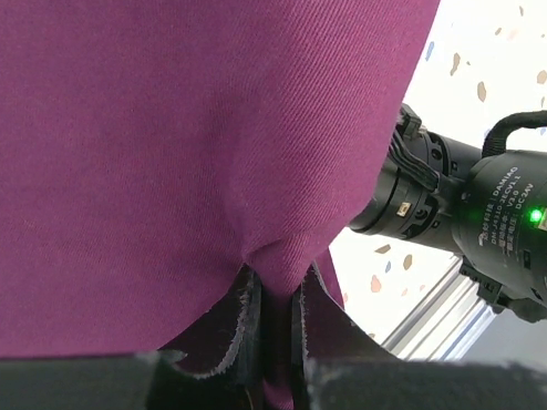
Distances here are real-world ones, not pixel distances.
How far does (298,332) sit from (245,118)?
5.9 centimetres

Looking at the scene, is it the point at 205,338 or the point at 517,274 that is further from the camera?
the point at 517,274

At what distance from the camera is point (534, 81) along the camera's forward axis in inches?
15.96

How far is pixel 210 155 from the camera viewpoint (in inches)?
5.09

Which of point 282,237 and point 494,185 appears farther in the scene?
point 494,185

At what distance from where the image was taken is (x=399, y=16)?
97mm

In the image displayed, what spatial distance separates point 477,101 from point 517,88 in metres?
0.062

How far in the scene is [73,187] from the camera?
14.7 cm

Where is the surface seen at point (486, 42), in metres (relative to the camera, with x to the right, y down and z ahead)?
(0.185, -0.141, 0.353)

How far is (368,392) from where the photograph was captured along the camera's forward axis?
32 millimetres

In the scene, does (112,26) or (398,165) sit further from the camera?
(398,165)

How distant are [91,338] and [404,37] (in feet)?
0.460

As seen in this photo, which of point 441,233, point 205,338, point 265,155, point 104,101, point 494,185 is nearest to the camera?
point 205,338

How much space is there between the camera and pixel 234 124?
12.1 cm

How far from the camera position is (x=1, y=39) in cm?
13.5

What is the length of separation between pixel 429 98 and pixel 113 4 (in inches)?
10.89

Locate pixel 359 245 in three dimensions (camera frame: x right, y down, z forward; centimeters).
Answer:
(7.0, 3.3, 34.7)

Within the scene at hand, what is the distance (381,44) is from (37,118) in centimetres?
11.1

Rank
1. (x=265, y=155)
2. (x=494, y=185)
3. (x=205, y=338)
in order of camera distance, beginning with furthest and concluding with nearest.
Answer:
(x=494, y=185) > (x=265, y=155) > (x=205, y=338)

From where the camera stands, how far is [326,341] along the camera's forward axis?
7.8 cm

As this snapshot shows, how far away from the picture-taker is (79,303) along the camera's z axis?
154 mm

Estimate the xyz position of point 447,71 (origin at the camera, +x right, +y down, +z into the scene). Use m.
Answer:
(0.143, -0.110, 0.340)

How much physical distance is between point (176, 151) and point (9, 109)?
57mm
